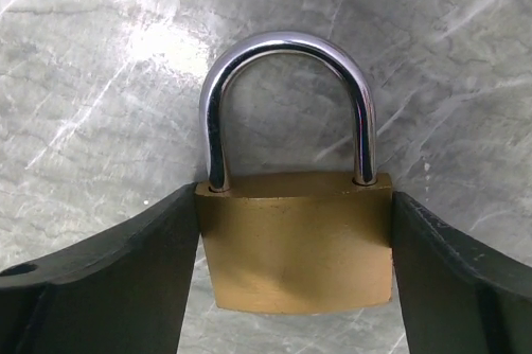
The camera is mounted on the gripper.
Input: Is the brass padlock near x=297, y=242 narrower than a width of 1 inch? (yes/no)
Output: No
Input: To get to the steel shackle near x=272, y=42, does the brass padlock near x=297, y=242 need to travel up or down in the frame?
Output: up
